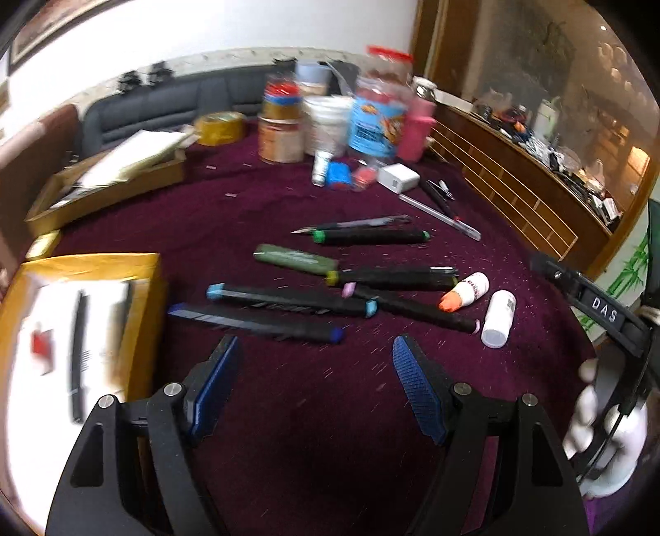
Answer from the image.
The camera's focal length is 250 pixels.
Input: How far into the scene is the spot at pixel (414, 318), counting from the camera?
Output: approx. 22.9 centimeters
Input: Which one is closer to the lens, the spot at pixel (513, 245) or the spot at pixel (270, 351), in this image?
Output: the spot at pixel (270, 351)
Input: how far is the spot at pixel (438, 321) from the spot at pixel (414, 318) in real life
Output: approx. 2.6 centimeters
